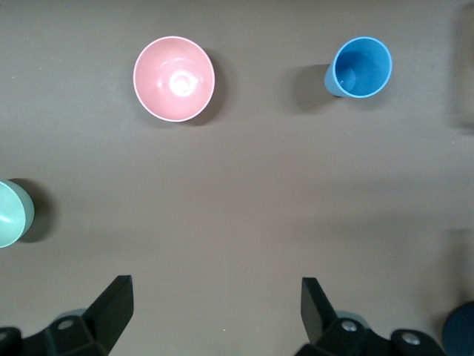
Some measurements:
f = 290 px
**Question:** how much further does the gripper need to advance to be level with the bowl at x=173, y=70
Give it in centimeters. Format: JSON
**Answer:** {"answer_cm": 37.8}

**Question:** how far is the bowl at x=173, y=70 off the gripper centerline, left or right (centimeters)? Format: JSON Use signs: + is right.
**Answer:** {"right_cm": -10.3}

